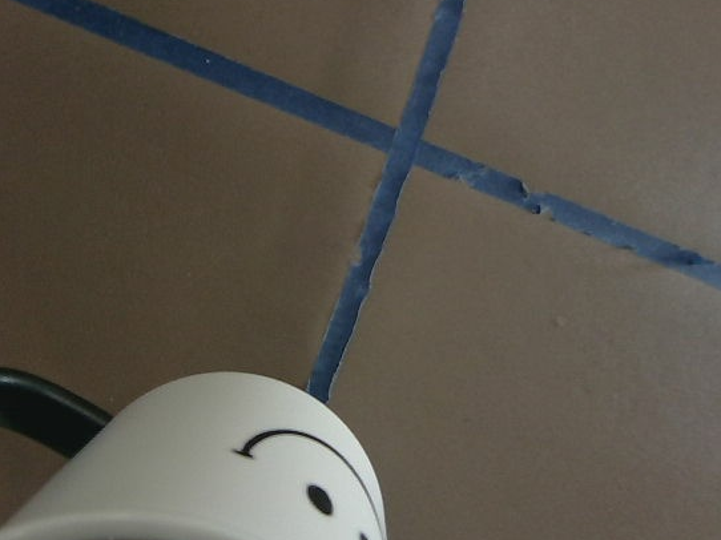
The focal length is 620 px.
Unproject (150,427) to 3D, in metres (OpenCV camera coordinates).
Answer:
(-0.037, 0.027, 0.107)

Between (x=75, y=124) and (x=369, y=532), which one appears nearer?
(x=369, y=532)

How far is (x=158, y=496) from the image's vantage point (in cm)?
8.5

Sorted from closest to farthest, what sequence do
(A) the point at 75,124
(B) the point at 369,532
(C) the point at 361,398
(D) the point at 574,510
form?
(B) the point at 369,532, (A) the point at 75,124, (C) the point at 361,398, (D) the point at 574,510

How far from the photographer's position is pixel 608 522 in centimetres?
25.5

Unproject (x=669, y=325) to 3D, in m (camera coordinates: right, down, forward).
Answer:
(0.126, 0.022, 0.256)

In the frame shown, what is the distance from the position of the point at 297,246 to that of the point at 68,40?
10.3 centimetres

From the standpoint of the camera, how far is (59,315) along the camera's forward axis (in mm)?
205

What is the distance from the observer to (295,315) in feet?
0.731

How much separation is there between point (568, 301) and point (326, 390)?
0.333 feet

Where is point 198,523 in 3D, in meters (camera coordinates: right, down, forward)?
(-0.021, 0.033, 0.081)

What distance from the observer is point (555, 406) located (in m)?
0.247

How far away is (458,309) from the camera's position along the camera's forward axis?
236 mm

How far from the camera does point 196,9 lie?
0.210 metres

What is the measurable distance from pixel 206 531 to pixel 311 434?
0.145 ft

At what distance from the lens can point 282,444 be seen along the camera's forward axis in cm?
11.1

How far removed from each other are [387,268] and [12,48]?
0.483ft

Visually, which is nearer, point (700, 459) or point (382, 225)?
point (382, 225)

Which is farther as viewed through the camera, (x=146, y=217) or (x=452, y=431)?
(x=452, y=431)

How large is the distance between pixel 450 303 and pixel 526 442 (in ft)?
0.207

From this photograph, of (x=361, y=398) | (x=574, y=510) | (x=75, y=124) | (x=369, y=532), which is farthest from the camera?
(x=574, y=510)

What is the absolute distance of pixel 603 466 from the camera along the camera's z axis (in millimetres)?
252

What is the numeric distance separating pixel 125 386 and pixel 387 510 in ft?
0.348
